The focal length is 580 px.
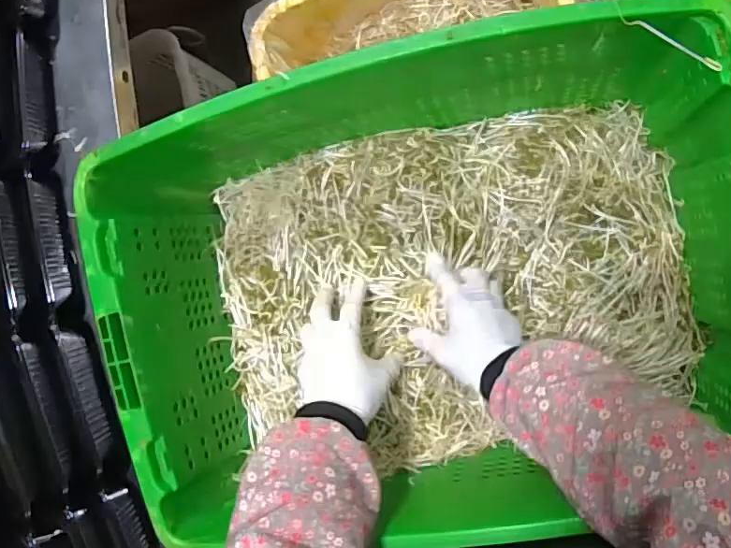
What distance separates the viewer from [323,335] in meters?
0.541

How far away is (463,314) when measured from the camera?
1.740 ft

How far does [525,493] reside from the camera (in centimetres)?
47.5

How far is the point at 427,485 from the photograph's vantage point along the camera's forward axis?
20.74 inches

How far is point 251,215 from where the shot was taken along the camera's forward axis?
662 millimetres

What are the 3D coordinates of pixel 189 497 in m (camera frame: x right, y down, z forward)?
(-0.178, 0.218, 0.526)

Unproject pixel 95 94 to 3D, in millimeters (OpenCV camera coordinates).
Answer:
(-305, -215, 588)

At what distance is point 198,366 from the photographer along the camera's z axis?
587 millimetres

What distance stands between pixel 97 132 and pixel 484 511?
565mm

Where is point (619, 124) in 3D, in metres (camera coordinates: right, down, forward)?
(0.286, -0.180, 0.602)

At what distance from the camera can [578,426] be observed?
37.6 cm

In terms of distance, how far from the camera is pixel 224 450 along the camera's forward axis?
0.590 m

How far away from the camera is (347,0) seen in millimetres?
784
